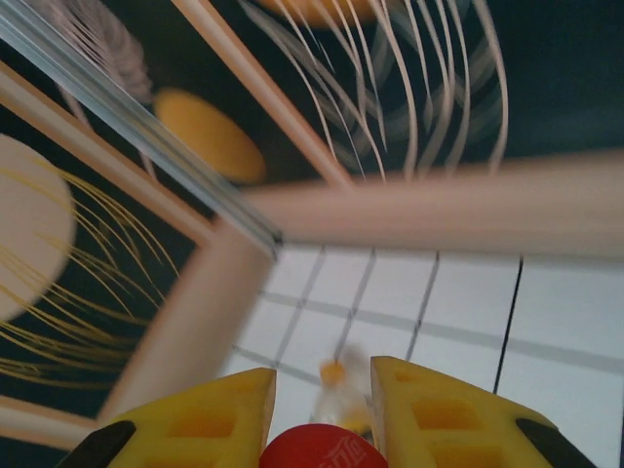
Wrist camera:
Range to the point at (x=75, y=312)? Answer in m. 0.541 metres from the camera.
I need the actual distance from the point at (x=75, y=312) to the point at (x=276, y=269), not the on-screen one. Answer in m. My estimate is 0.313 metres.
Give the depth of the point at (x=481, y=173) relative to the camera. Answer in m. That's 0.397 metres.
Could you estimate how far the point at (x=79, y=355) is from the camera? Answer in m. I'd estimate 0.545 metres.
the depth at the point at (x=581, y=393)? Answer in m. That's 0.336 metres.
